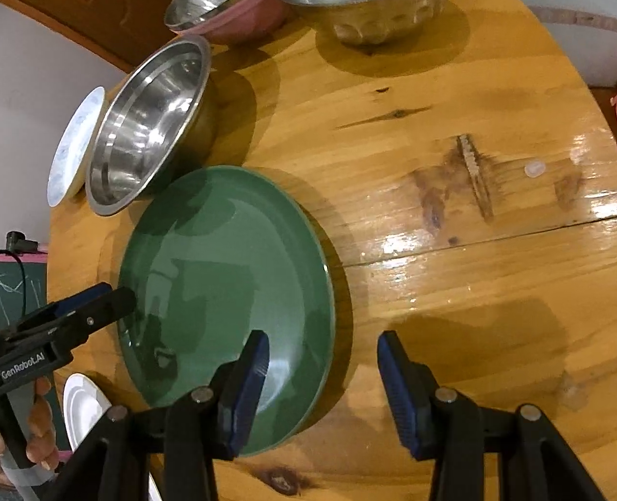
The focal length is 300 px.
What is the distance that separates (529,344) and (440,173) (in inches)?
3.80

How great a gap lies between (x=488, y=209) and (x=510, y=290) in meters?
0.041

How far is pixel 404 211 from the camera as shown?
14.2 centimetres

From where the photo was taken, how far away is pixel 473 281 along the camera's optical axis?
0.123 meters

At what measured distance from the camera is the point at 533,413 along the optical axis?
0.172ft

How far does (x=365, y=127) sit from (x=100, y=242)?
0.278 metres

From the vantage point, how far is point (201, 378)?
16.4 centimetres

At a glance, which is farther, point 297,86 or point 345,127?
point 297,86

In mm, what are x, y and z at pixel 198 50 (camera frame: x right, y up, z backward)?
(-80, 144, -166)

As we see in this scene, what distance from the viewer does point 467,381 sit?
116mm

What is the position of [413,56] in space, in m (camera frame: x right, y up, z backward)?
(0.065, 0.125, -0.151)

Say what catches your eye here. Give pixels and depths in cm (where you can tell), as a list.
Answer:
- large steel bowl (147, 121): 22.3 cm
- round wooden table (467, 266): 12.5 cm
- green plate (225, 276): 17.0 cm
- white patterned plate (72, 145)

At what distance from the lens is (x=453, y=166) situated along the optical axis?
0.134m

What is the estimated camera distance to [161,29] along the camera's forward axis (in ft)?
3.039

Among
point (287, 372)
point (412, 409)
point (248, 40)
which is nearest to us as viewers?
point (412, 409)

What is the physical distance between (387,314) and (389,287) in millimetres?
13

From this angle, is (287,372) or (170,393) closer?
(287,372)

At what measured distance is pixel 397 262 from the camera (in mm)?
140
